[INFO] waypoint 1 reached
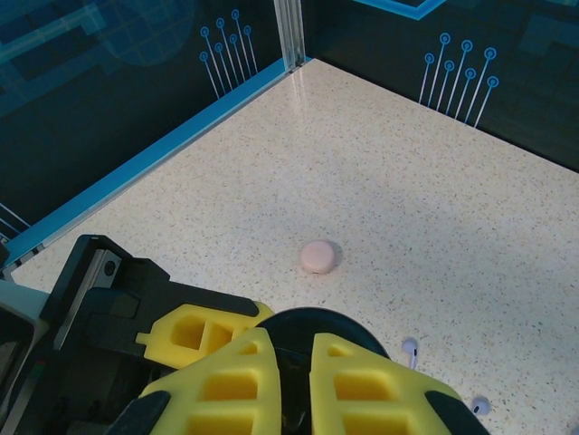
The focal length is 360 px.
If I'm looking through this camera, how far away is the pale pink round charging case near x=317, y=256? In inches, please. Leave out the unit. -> 18.9
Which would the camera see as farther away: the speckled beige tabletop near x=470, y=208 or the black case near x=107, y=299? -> speckled beige tabletop
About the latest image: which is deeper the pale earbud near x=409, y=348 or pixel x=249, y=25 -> pixel x=249, y=25
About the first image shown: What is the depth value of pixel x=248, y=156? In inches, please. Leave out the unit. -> 24.9
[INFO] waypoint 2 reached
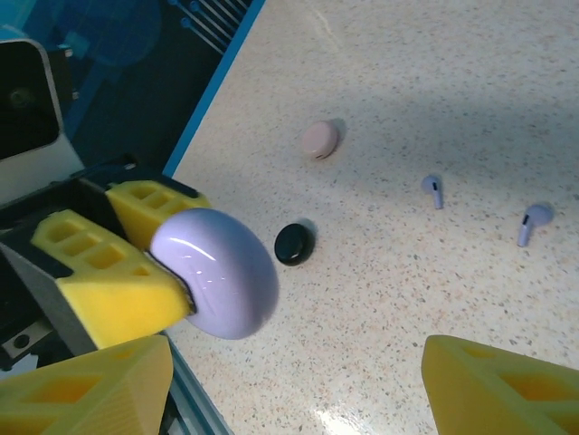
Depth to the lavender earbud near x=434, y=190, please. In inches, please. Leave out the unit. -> 12.4
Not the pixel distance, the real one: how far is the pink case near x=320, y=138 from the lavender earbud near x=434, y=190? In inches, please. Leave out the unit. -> 6.3
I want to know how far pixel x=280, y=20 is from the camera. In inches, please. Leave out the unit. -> 24.8
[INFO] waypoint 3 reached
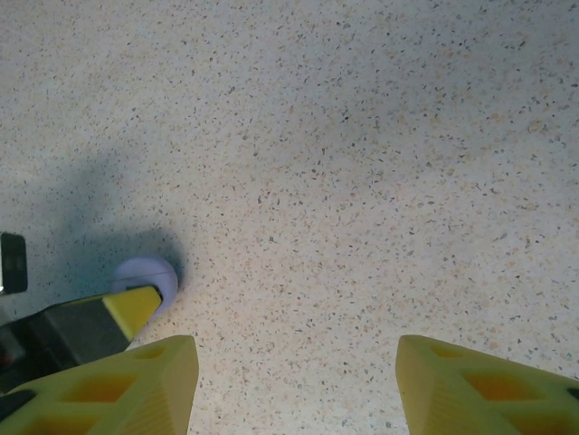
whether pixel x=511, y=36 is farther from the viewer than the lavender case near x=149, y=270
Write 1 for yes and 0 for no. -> 0
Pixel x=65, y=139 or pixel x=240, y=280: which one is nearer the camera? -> pixel x=240, y=280
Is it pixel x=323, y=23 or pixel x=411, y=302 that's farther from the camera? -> pixel x=323, y=23
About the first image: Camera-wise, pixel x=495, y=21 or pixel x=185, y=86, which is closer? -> pixel x=495, y=21
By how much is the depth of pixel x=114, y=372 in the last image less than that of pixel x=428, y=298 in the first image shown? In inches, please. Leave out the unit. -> 14.8
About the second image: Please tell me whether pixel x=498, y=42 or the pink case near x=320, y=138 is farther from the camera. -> pink case near x=320, y=138
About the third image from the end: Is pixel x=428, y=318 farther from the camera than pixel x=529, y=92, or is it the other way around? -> pixel x=529, y=92
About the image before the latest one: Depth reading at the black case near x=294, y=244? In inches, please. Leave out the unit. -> 15.4
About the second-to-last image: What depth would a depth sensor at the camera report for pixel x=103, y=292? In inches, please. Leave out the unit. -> 4.4
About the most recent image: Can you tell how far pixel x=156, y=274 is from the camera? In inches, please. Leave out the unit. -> 10.8
